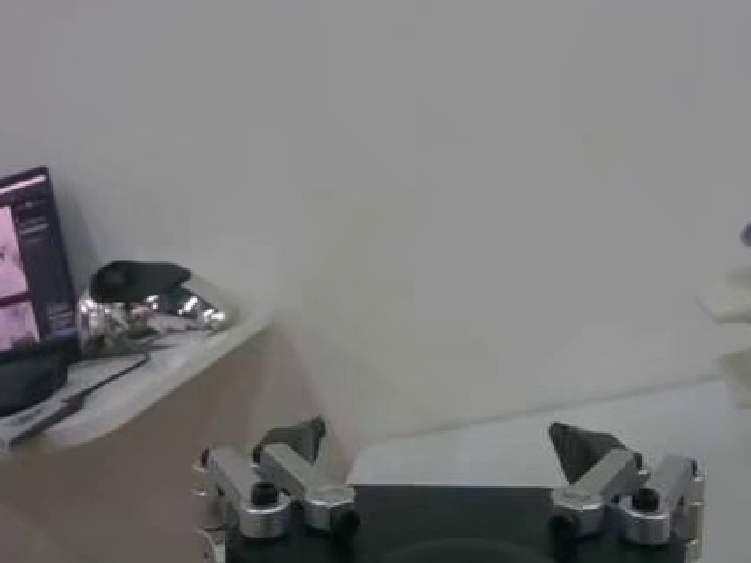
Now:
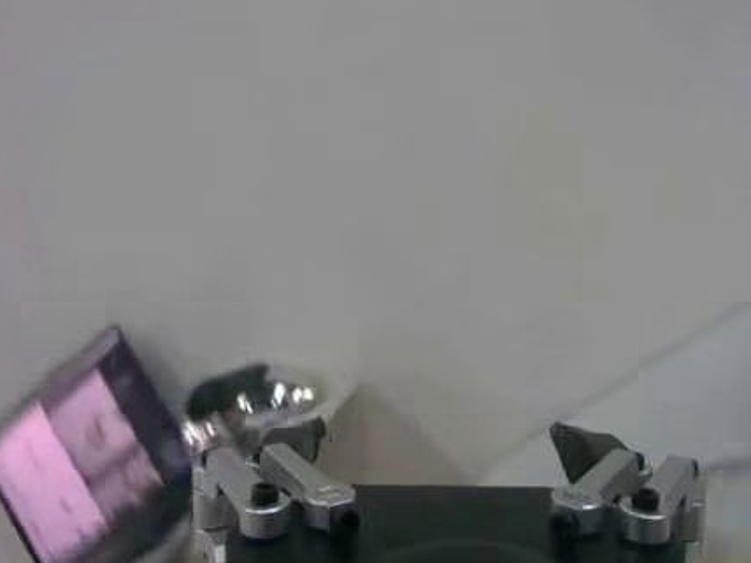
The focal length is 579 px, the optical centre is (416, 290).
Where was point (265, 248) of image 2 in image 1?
[229, 157]
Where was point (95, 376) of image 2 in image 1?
[4, 212]
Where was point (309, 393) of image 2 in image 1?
[221, 315]
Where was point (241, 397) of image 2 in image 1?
[152, 297]
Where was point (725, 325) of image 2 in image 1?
[616, 399]
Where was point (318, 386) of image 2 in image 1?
[230, 310]
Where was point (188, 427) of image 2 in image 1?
[86, 297]
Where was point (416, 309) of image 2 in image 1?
[352, 275]
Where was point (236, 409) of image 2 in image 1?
[142, 303]
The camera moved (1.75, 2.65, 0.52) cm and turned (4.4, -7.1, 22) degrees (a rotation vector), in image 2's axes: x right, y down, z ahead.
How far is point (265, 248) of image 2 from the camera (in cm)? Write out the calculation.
Match in image 1: (229, 157)
Lens distortion: small
With the camera's turn undone = (229, 157) rotated by (-4.4, 7.1, -22) degrees = (279, 268)
Parallax in y = 268 - 248 = 20 px
Pixels from centre = 268 - 290 = -22 px
Depth = (focal length · move down - pixels from centre · move ahead) / parallax = (579 · 2.65 - (-22) · 0.52) / 20 = (1534.35 - (-11.44)) / 20 = 1545.79 / 20 = 77.3 cm
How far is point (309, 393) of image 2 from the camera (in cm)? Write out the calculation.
Match in image 1: (221, 315)
Lens distortion: small
With the camera's turn undone = (221, 315) rotated by (-4.4, 7.1, -22) degrees = (326, 414)
Parallax in y = 414 - 393 = 21 px
Pixels from centre = 414 - 290 = 124 px
Depth = (focal length · move down - pixels from centre · move ahead) / parallax = (579 · 2.65 - 124 · 0.52) / 21 = (1534.35 - 64.48) / 21 = 1469.87 / 21 = 70.0 cm
